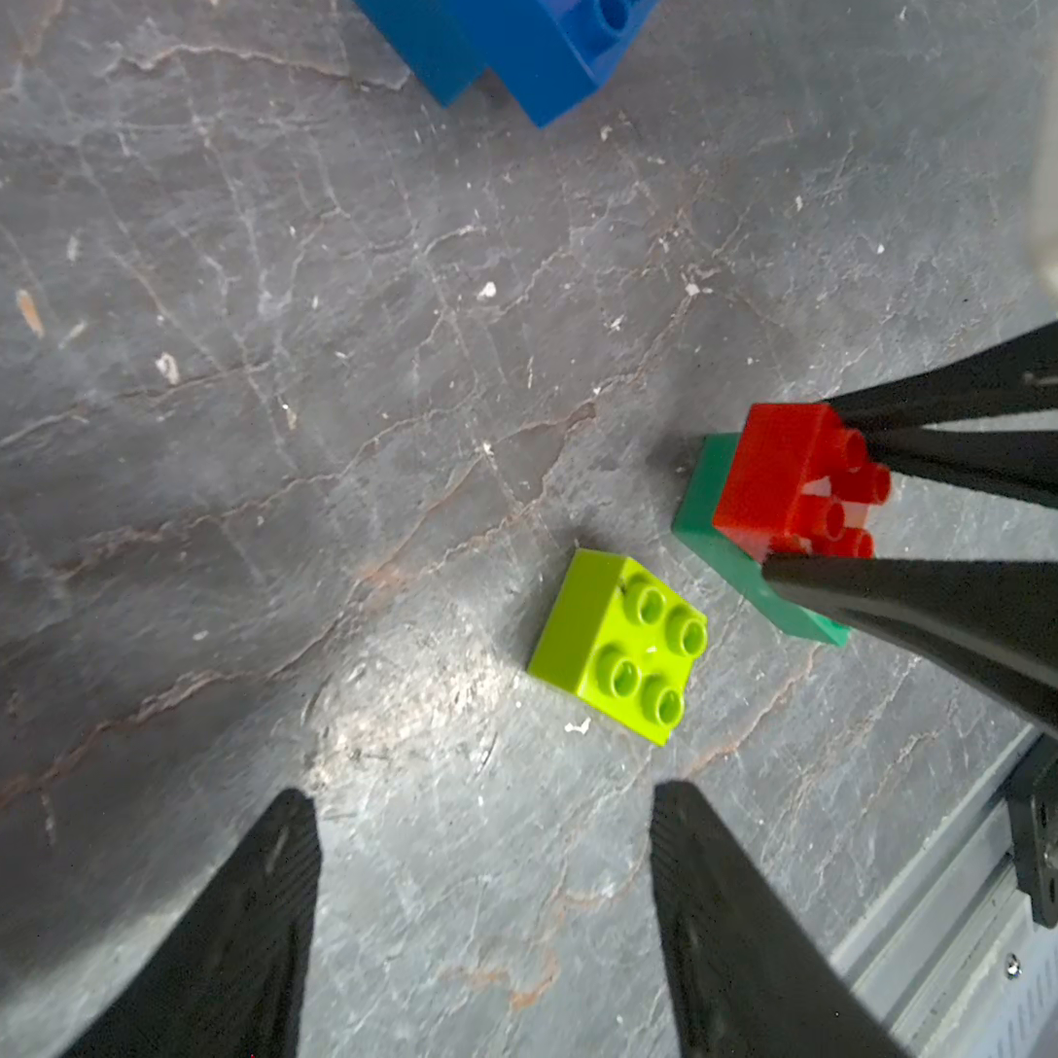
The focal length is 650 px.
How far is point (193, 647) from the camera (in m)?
0.12
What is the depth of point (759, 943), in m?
0.07
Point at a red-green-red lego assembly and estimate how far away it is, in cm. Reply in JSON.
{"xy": [806, 484], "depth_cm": 15.5}
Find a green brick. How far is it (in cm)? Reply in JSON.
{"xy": [624, 638], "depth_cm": 14.8}
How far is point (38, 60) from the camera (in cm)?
10.7
